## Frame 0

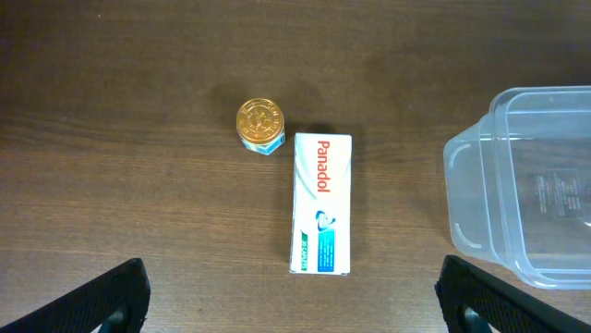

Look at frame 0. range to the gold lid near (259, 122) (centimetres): 24.9
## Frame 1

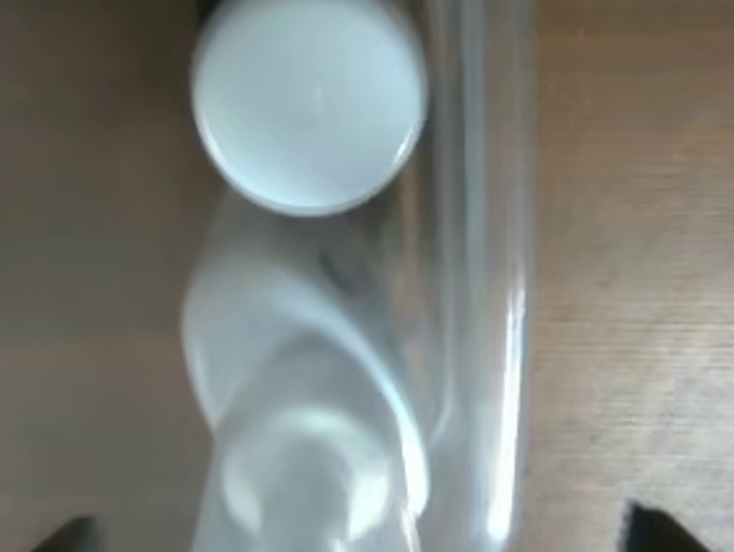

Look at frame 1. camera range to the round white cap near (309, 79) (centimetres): 10.4
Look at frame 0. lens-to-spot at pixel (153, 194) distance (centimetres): 28.7
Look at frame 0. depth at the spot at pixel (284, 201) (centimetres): 28.8
